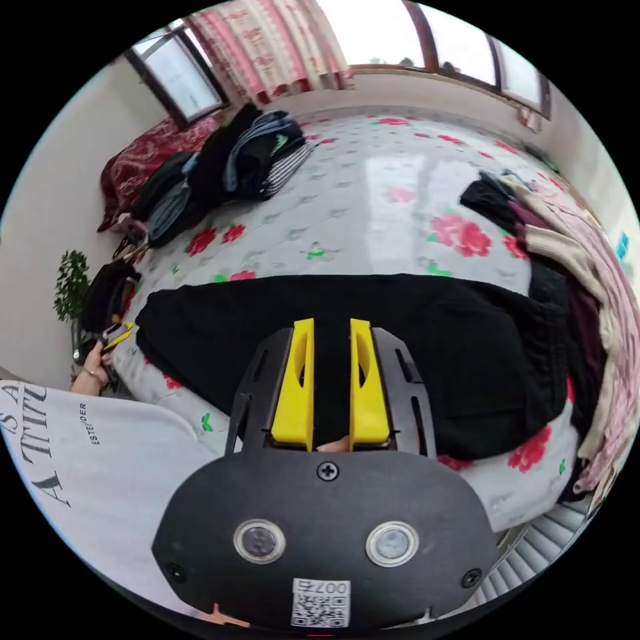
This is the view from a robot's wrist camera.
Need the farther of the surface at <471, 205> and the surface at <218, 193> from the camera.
surface at <218, 193>
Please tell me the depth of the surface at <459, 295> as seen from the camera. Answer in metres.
0.293
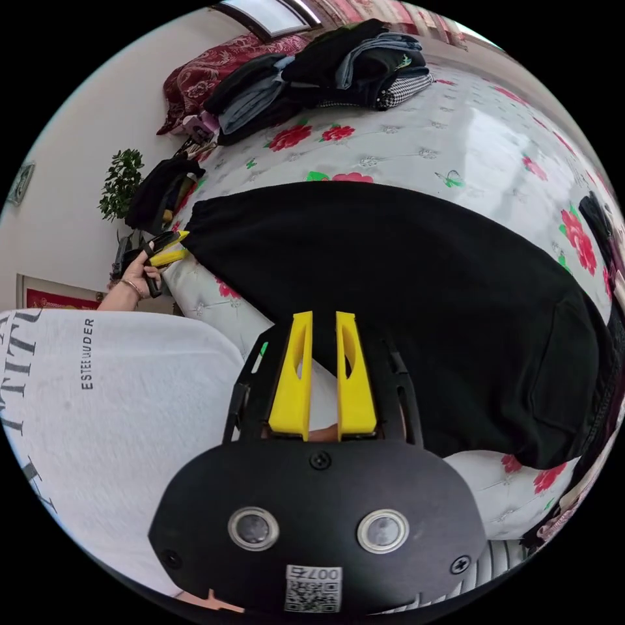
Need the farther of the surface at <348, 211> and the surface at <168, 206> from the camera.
surface at <168, 206>
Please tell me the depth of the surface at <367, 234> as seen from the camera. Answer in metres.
0.264
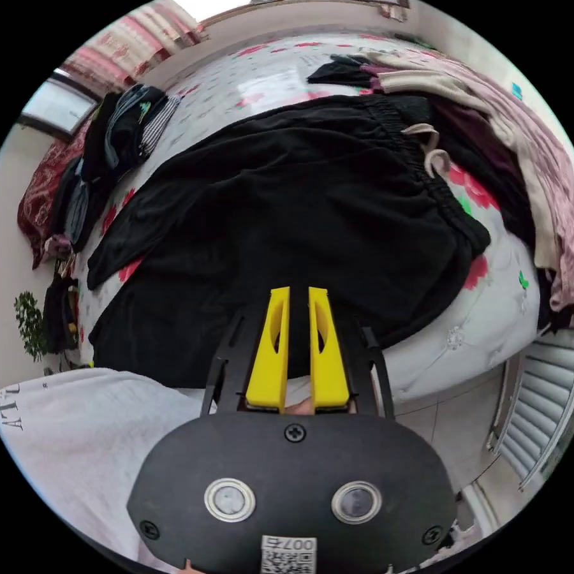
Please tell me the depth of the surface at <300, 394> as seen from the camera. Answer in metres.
0.254
